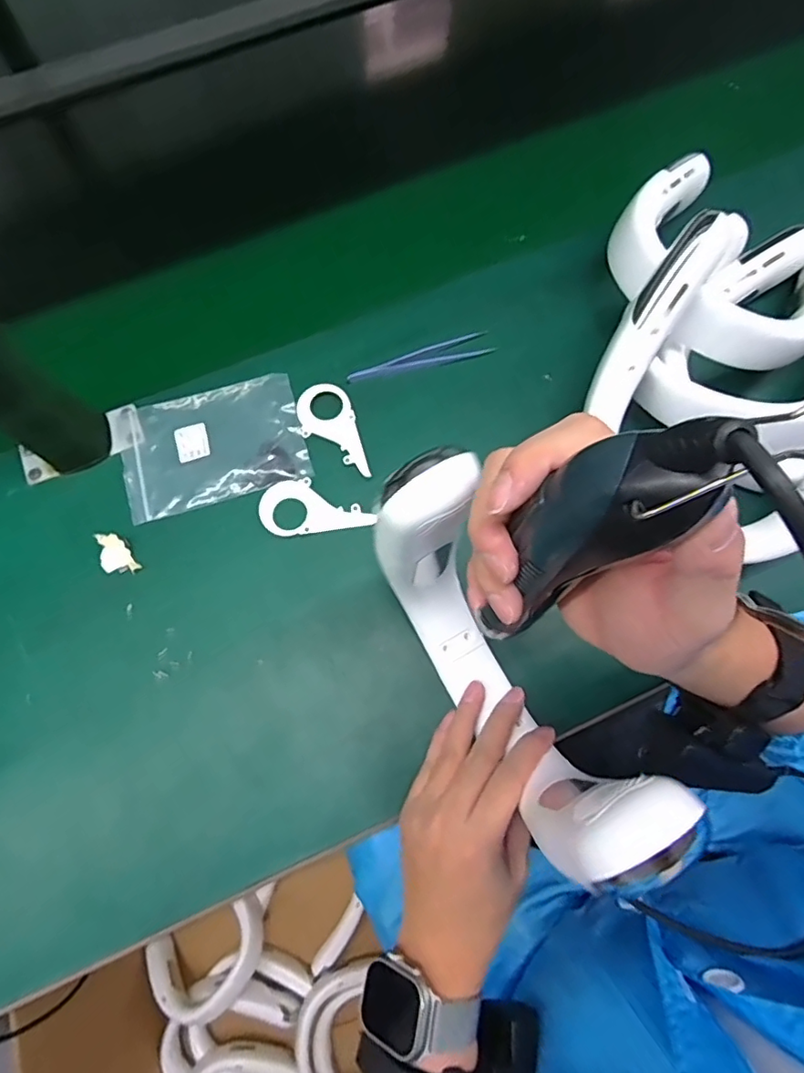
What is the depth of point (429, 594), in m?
0.288
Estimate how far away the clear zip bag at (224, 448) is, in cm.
46.5
